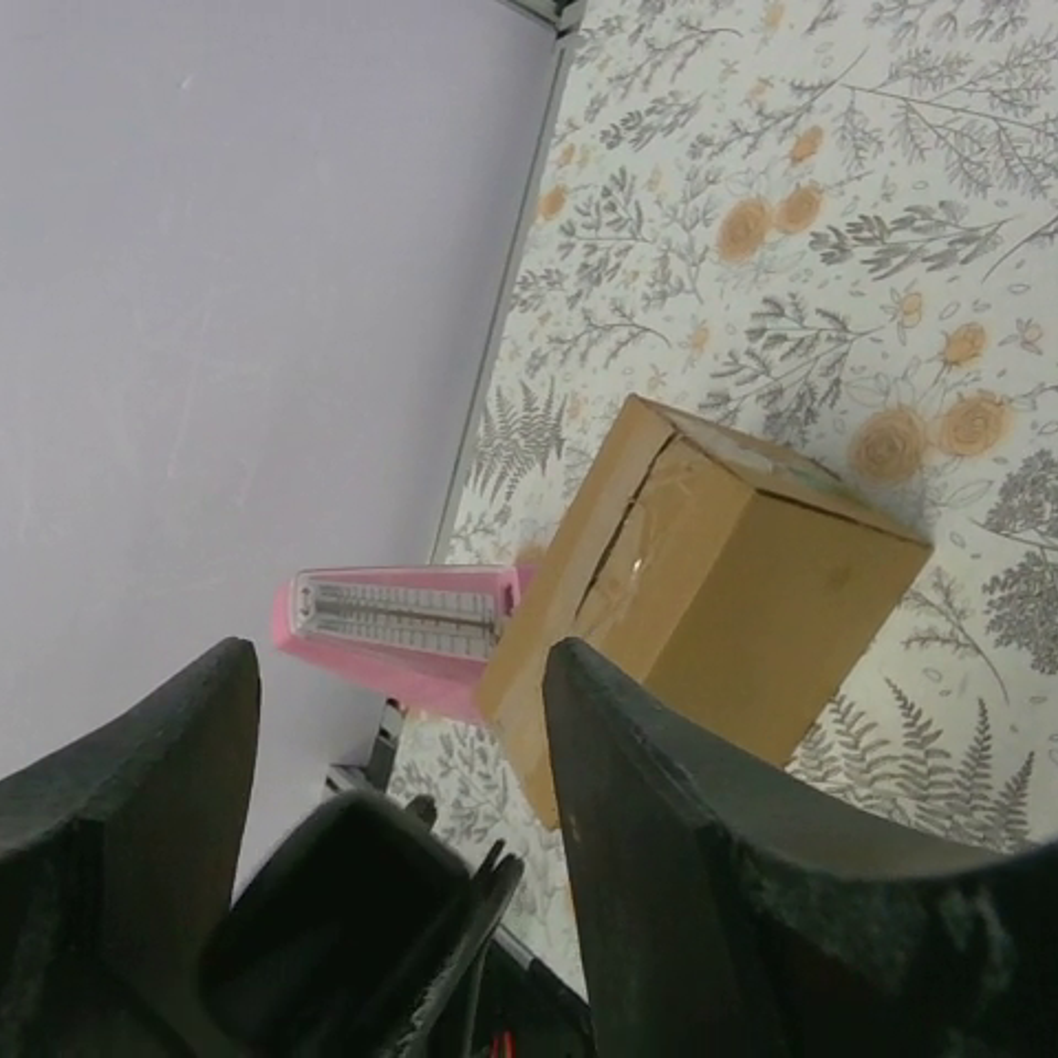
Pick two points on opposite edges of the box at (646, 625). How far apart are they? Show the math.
Actual span ≈ 14.6 cm
Edge pixels: (539, 569), (816, 714)
Span in the image = √((816 - 539)² + (714 - 569)²) = 313 px
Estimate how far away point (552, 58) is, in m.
0.87
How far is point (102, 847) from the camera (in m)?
0.07
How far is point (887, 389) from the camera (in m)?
0.46
